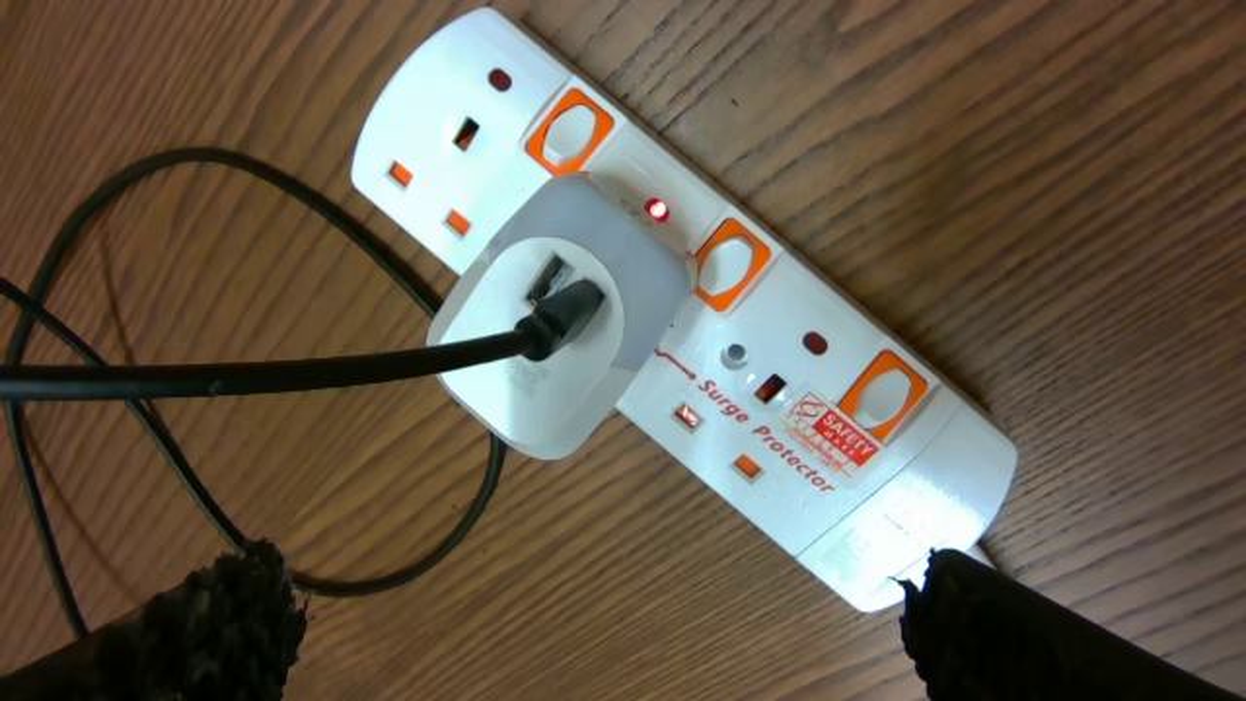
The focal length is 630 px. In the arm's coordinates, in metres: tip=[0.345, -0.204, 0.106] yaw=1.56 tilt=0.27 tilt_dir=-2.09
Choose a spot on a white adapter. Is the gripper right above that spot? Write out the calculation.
White adapter: at (569, 240)
Where the gripper would land: (692, 382)
Gap right in the image ≈ -0.024 m
Gap up in the image ≈ 0.043 m
Image right, in the arm's axes = (cos(yaw), sin(yaw)) = (cos(1.56), sin(1.56)) = (0.011, 1.000)
Image up, in the arm's axes = (-sin(yaw), cos(yaw)) = (-1.000, 0.011)
Move = gap right × image right + gap up × image up = -0.024 × (0.011, 1.000) + 0.043 × (-1.000, 0.011) = (-0.043, -0.024) m
New position = tip + move = (0.345, -0.204) + (-0.043, -0.024) = (0.302, -0.228) m
Length of the move = √((-0.043)² + (-0.024)²) = 0.049 m
Lined up (within 0.02 m)? 0.049 ≥ 0.02, so no
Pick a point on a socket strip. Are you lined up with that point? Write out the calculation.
Socket strip: at (785, 398)
Where the gripper would land: (692, 382)
Gap right in the image ≈ 0.026 m
Gap up in the image ≈ -0.002 m
Image right, in the arm's axes = (cos(yaw), sin(yaw)) = (cos(1.56), sin(1.56)) = (0.011, 1.000)
Image up, in the arm's axes = (-sin(yaw), cos(yaw)) = (-1.000, 0.011)
Move = gap right × image right + gap up × image up = 0.026 × (0.011, 1.000) + (-0.002) × (-1.000, 0.011) = (0.002, 0.026) m
New position = tip + move = (0.345, -0.204) + (0.002, 0.026) = (0.347, -0.178) m
Length of the move = √(0.002² + 0.026²) = 0.026 m
Lined up (within 0.02 m)? 0.026 ≥ 0.02, so no
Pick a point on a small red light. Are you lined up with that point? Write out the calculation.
Small red light: at (664, 211)
Where the gripper would land: (692, 382)
Gap right in the image ≈ -0.010 m
Gap up in the image ≈ 0.047 m
Image right, in the arm's axes = (cos(yaw), sin(yaw)) = (cos(1.56), sin(1.56)) = (0.011, 1.000)
Image up, in the arm's axes = (-sin(yaw), cos(yaw)) = (-1.000, 0.011)
Move = gap right × image right + gap up × image up = -0.010 × (0.011, 1.000) + 0.047 × (-1.000, 0.011) = (-0.047, -0.009) m
New position = tip + move = (0.345, -0.204) + (-0.047, -0.009) = (0.298, -0.213) m
Length of the move = √((-0.047)² + (-0.009)²) = 0.048 m
Lined up (within 0.02 m)? 0.048 ≥ 0.02, so no
